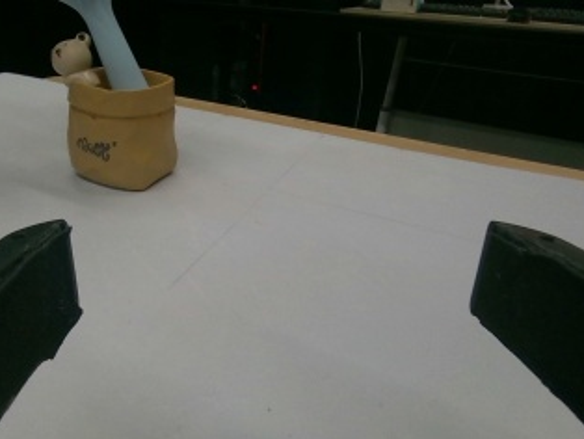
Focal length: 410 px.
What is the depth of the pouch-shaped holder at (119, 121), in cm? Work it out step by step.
Physical size: about 7.5 cm
Edges: (69, 129), (172, 129)
Apparent size = 172 - 69 = 103 px
Distance from the camera = focal length * physical size / apparent size = 410 * 7.5 / 103 = 29.9 cm
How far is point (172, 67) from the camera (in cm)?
157.7
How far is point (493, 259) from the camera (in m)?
0.08
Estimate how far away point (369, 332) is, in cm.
19.4
